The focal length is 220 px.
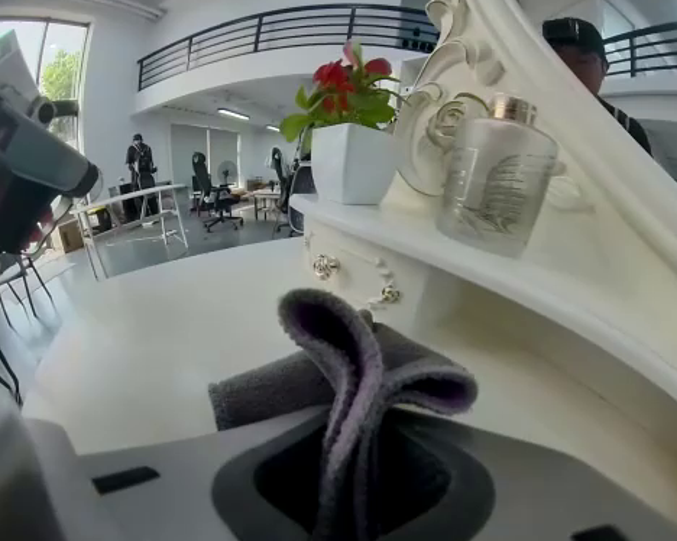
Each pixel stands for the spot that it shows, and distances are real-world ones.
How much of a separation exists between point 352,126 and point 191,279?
0.242m

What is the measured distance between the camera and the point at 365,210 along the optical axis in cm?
18.8

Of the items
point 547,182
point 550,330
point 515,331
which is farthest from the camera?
point 515,331

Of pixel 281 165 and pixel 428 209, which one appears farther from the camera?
pixel 281 165

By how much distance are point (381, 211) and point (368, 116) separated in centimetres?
10.8

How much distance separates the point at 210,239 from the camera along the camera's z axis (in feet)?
9.221

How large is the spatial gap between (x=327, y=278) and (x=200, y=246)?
2.955 metres

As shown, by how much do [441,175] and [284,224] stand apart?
347.8 cm

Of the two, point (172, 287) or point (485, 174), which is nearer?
point (485, 174)

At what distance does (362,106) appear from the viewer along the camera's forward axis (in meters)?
0.186

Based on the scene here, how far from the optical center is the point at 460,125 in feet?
0.377

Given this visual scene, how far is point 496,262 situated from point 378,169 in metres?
0.136

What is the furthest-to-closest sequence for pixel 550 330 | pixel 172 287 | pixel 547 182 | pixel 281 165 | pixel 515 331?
pixel 281 165 → pixel 172 287 → pixel 515 331 → pixel 550 330 → pixel 547 182

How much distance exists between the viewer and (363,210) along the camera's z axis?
18.7 cm

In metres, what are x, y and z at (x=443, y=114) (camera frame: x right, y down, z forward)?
(0.102, -0.161, 0.187)

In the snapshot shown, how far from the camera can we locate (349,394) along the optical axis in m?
0.067

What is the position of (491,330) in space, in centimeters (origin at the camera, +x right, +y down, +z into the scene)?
(15.6, 5.8, 18.7)

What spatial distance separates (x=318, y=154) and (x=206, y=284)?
18.9 centimetres

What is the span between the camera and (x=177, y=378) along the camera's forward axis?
0.404ft

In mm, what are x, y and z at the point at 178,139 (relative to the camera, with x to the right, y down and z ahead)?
(-3428, -2886, 3886)

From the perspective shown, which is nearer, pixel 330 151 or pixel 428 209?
pixel 330 151

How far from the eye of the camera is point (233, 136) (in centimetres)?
438.9

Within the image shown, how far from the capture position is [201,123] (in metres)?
4.013
